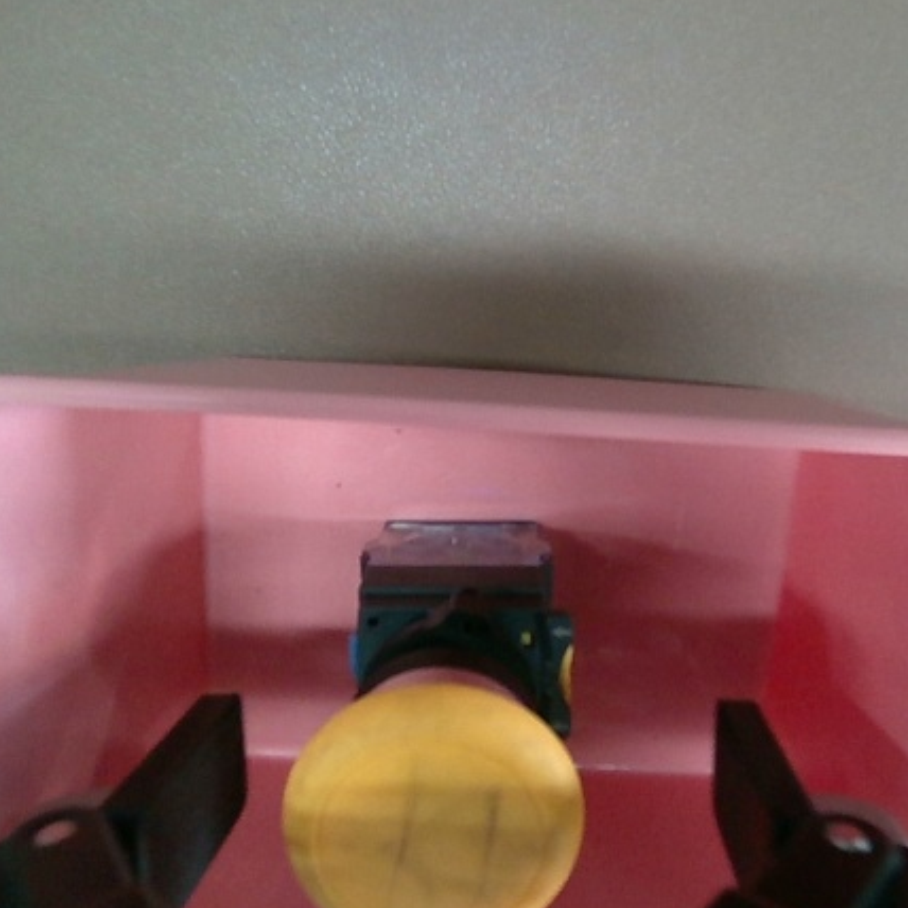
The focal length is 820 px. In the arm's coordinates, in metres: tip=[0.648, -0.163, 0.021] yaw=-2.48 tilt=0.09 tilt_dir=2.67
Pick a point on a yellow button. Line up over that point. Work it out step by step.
Yellow button: at (433, 813)
Going straight down, the gripper lands at: (490, 658)
Gap right in the image ≈ -0.006 m
Gap up in the image ≈ 0.022 m (measured in the arm's xy plane; from this camera angle, the point appears below the landing spot)
Image right, in the arm's axes = (cos(yaw), sin(yaw)) = (cos(-2.48), sin(-2.48)) = (-0.789, -0.614)
Image up, in the arm's axes = (-sin(yaw), cos(yaw)) = (0.614, -0.789)
Move = gap right × image right + gap up × image up = -0.006 × (-0.789, -0.614) + 0.022 × (0.614, -0.789) = (0.018, -0.014) m
New position = tip + move = (0.648, -0.163) + (0.018, -0.014) = (0.666, -0.177) m
Length of the move = √(0.018² + (-0.014)²) = 0.023 m
Already lined up (within 0.02 m)? 0.023 ≥ 0.02, so no
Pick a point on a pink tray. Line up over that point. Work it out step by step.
Pink tray: at (71, 527)
Going straight down, the gripper lands at: (490, 658)
Gap right in the image ≈ -0.063 m
Gap up in the image ≈ 0.051 m
Image right, in the arm's axes = (cos(yaw), sin(yaw)) = (cos(-2.48), sin(-2.48)) = (-0.789, -0.614)
Image up, in the arm's axes = (-sin(yaw), cos(yaw)) = (0.614, -0.789)
Move = gap right × image right + gap up × image up = -0.063 × (-0.789, -0.614) + 0.051 × (0.614, -0.789) = (0.081, -0.002) m
New position = tip + move = (0.648, -0.163) + (0.081, -0.002) = (0.729, -0.165) m
Length of the move = √(0.081² + (-0.002)²) = 0.081 m
Already lined up (within 0.02 m)? 0.081 ≥ 0.02, so no
